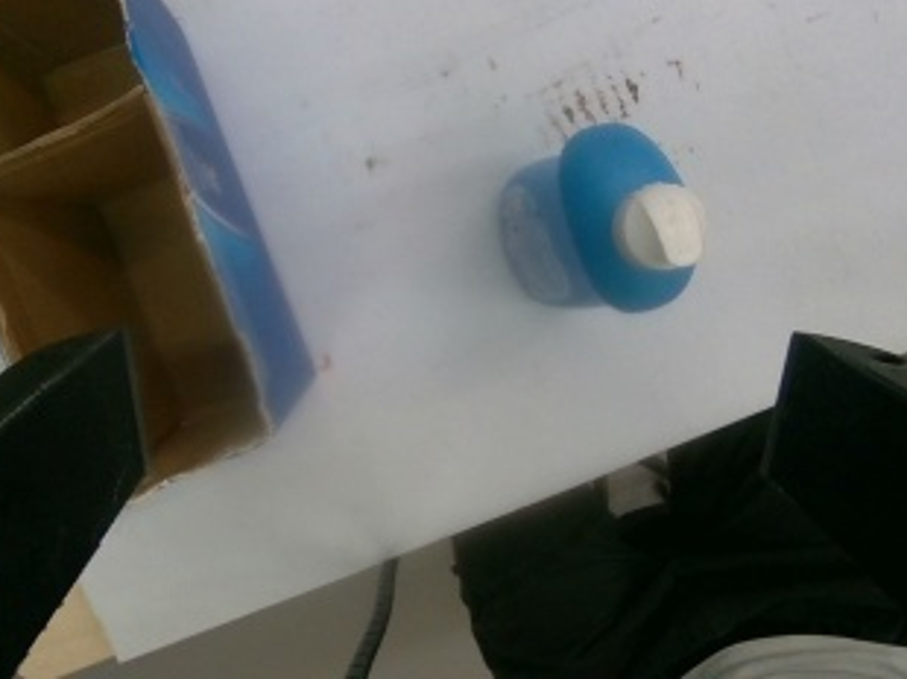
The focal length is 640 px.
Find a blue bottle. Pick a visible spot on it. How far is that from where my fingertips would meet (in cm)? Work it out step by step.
Where the fingertips would meet: at (443, 370), depth ≈ 11.4 cm
Blue bottle: at (601, 215), depth ≈ 25.5 cm
Forward = object depth − fingertip depth = 25.5 − 11.4 = 14.1 cm
Right of the fingertips ≈ 7.5 cm
Down from the fingertips ≈ -5.3 cm
Straight-line distance = √(forward² + right² + down²) = √(14.1² + 7.5² + (-5.3)²) = 16.8 cm
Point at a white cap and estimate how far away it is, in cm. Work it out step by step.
Location: (659, 226)
Edge pixels: (659, 185), (659, 267)
Span in pixels = 267 − 185 = 82 px
Physical span ≈ 3.1 cm
Depth = focal length × physical span ÷ span in pixels = 640 × 3.1 ÷ 82 = 24.2 cm
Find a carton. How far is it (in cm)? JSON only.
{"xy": [39, 71], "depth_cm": 39.9}
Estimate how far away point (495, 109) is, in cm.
41.9
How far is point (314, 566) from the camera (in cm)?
44.4
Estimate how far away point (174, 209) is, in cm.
41.6
